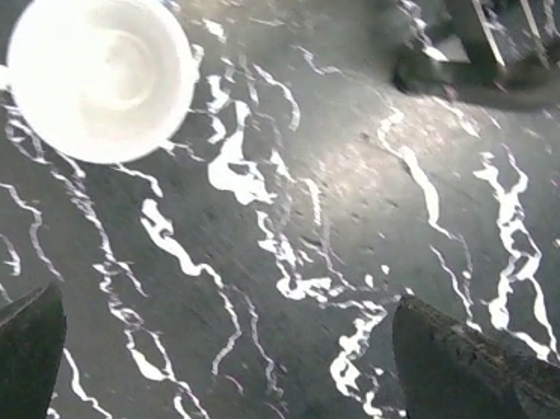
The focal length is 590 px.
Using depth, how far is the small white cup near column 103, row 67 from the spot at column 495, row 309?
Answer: 0.288 m
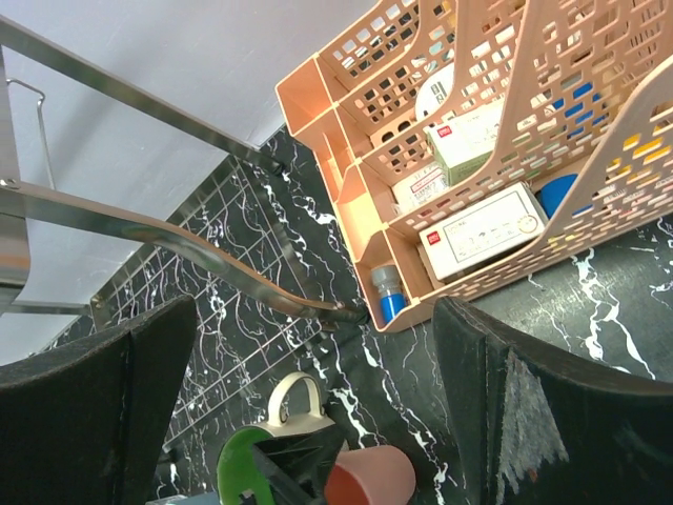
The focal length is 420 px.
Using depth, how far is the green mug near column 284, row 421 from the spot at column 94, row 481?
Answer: 0.367 m
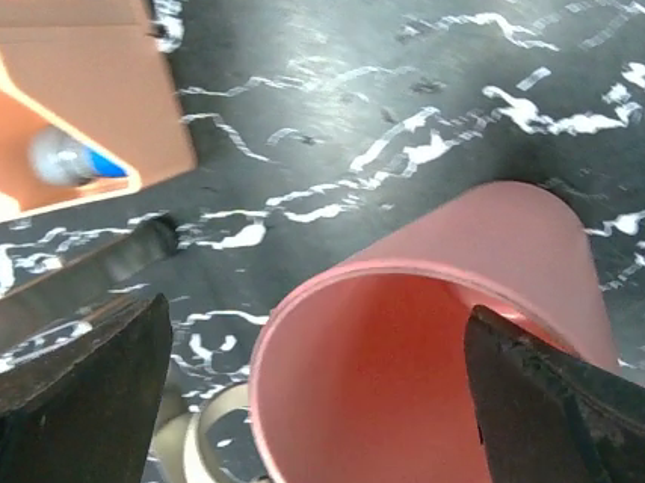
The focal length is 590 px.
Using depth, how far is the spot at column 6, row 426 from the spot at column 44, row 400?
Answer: 0.010 m
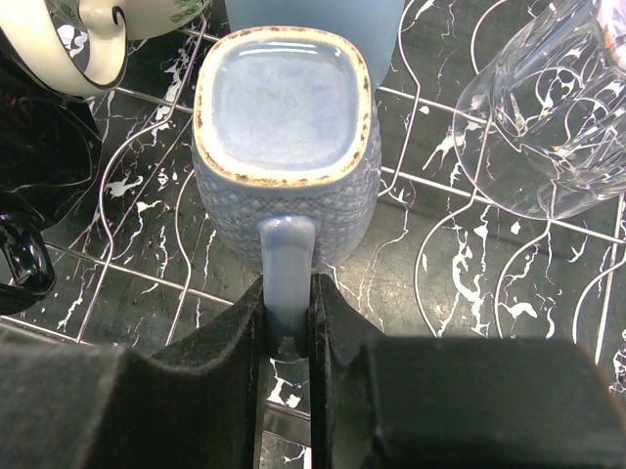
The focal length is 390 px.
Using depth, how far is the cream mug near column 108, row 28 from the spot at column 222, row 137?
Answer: 0.113 m
